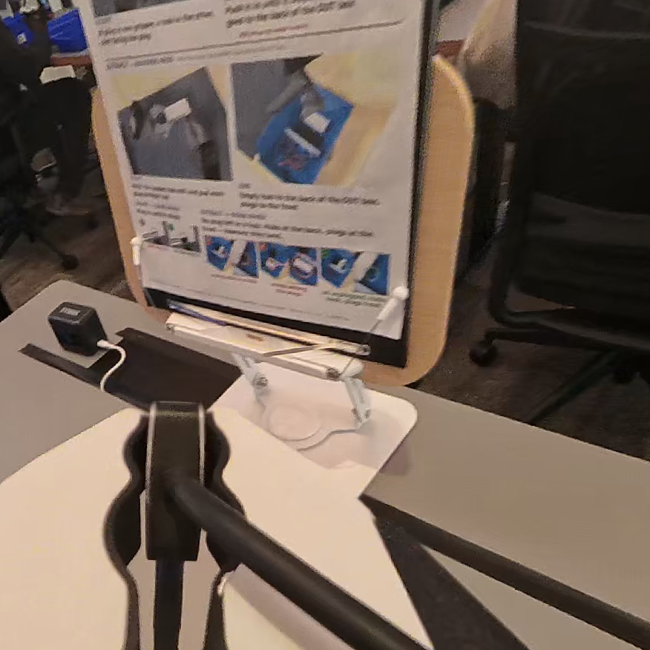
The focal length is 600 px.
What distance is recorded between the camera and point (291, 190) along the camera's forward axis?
0.488m

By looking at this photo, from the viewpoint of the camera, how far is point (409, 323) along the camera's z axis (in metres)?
0.492

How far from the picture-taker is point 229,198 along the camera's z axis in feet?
1.697

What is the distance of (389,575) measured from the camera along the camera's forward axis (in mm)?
83

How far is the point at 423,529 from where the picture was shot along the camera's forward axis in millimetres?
571

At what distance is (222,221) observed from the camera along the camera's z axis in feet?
1.741

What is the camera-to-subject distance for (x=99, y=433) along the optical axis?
0.105m
